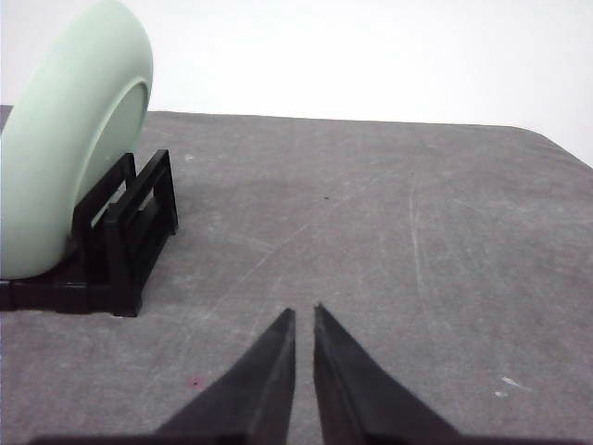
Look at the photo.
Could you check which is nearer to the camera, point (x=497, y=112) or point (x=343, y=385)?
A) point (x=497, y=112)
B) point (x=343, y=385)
B)
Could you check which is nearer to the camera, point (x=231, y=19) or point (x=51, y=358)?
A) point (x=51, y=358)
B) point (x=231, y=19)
A)
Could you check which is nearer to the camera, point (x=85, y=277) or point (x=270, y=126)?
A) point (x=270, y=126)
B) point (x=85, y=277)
B)
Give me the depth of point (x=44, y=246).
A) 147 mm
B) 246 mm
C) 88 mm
B)
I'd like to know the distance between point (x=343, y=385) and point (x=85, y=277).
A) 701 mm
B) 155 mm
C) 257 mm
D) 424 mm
C)
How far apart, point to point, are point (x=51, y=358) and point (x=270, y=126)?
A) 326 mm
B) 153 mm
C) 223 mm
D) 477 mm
D)
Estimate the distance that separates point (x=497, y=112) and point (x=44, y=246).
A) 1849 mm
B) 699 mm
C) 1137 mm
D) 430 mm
B)
